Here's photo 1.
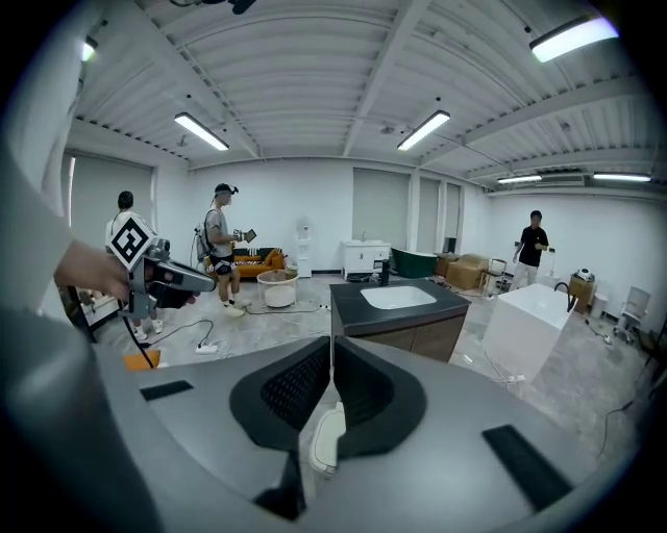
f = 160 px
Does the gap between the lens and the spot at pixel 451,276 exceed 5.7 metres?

no

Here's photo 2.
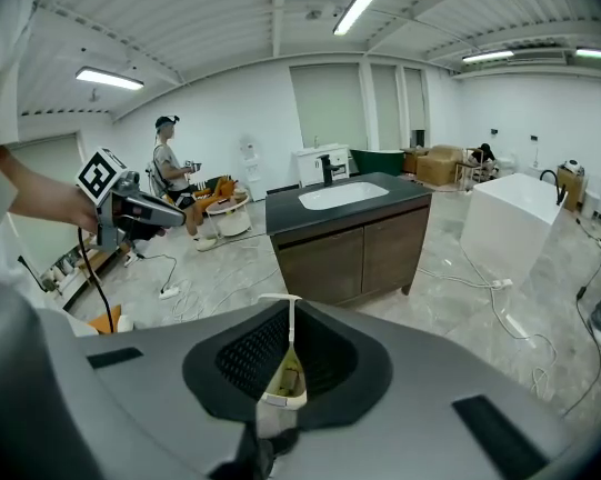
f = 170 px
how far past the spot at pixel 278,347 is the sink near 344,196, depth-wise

around 0.84 metres

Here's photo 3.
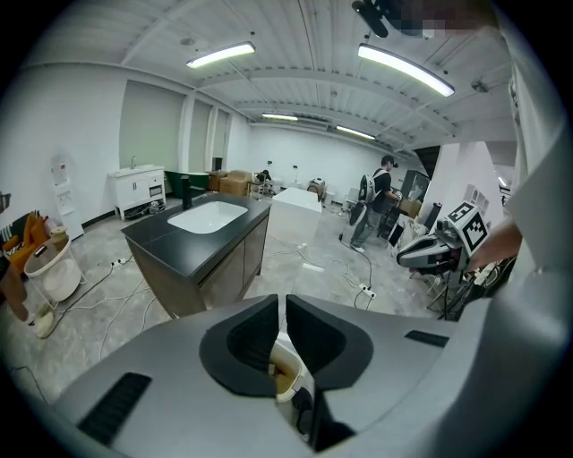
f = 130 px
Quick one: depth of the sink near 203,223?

around 0.75 metres

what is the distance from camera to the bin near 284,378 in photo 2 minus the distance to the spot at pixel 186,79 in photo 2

around -1.18 metres

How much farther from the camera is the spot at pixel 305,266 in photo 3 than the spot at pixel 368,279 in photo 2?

0.74 metres

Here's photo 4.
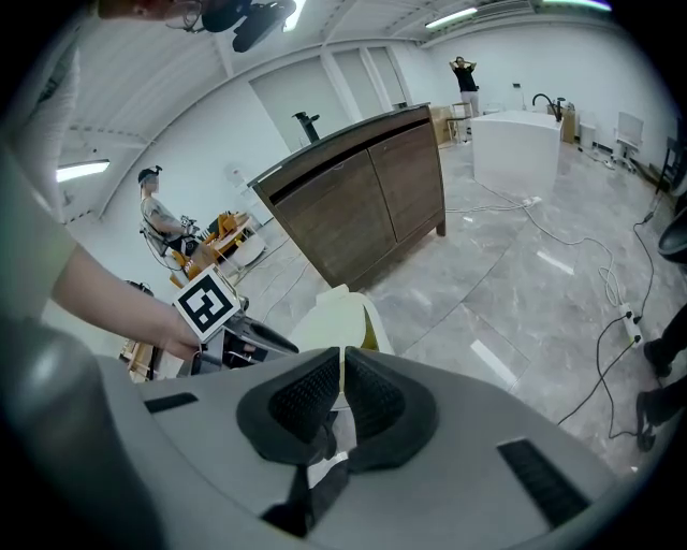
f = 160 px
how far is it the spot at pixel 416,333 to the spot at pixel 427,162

around 0.78 metres

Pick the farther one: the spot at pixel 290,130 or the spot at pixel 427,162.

the spot at pixel 290,130

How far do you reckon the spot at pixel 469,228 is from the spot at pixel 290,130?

around 3.40 metres

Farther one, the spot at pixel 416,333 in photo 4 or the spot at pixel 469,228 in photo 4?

the spot at pixel 469,228 in photo 4

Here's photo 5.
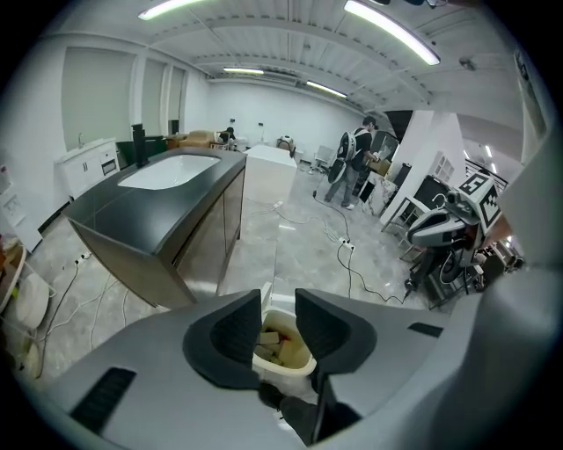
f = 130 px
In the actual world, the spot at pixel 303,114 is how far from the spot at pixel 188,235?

around 5.42 metres

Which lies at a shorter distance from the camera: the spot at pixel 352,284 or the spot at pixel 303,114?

the spot at pixel 352,284

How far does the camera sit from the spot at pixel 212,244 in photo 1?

around 1.60 metres

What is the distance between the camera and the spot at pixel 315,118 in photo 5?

around 3.86 metres

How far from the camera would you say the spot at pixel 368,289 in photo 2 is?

around 0.92 metres

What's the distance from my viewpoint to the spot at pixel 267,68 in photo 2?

around 2.22 metres

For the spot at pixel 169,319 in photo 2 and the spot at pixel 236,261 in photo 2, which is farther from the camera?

the spot at pixel 236,261 in photo 2

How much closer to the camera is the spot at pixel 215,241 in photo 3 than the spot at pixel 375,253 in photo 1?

2.78 metres

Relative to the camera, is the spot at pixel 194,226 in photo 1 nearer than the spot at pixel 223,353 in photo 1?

no

